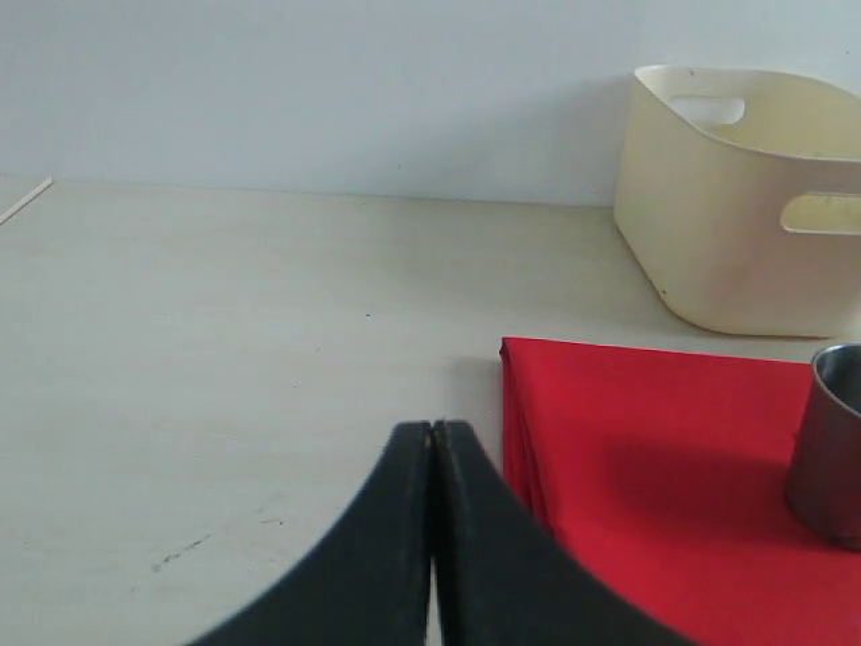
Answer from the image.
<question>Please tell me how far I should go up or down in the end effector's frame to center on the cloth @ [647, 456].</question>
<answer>It's 131 millimeters down.</answer>
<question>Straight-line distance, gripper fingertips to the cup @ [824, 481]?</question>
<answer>Close to 265 millimeters.</answer>
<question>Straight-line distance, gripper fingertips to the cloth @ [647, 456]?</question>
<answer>Close to 263 millimeters.</answer>
